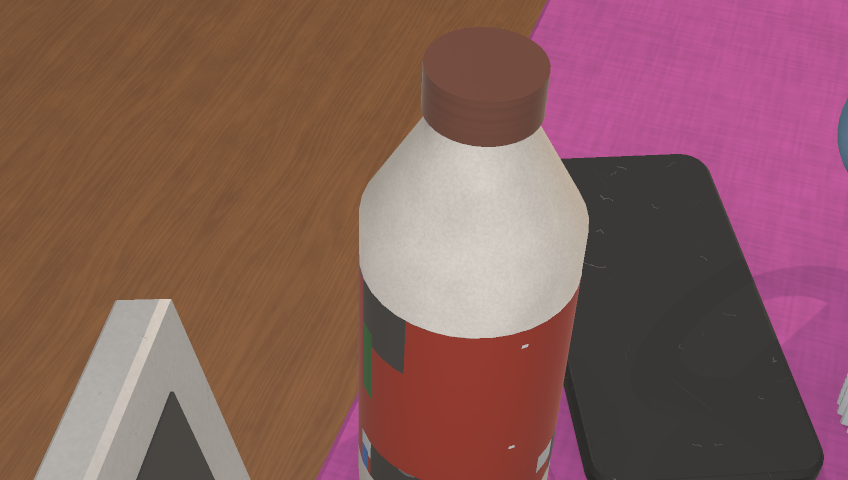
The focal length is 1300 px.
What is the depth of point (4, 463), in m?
1.276
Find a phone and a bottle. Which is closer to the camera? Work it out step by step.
Phone: at (675, 336), depth ~ 44.4 cm
Bottle: at (468, 273), depth ~ 31.5 cm
Compare the depths: 31.5 < 44.4
Closer: bottle
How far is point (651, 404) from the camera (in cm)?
42.2
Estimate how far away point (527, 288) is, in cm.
31.8
